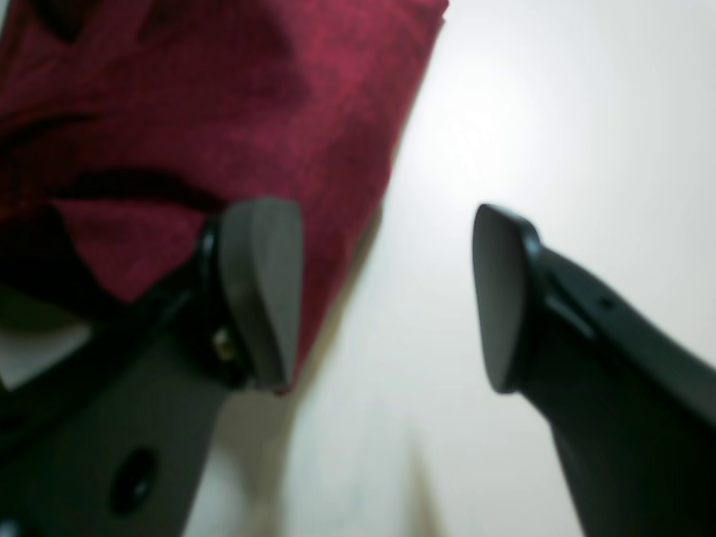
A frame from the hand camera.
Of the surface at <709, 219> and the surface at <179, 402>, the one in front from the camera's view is the surface at <179, 402>.
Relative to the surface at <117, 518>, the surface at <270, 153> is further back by 11 cm.
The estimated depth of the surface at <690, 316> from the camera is 17 cm.
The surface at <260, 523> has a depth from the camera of 17 cm.
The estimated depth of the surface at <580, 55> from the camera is 20 cm.
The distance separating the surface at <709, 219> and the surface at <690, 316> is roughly 4 cm.
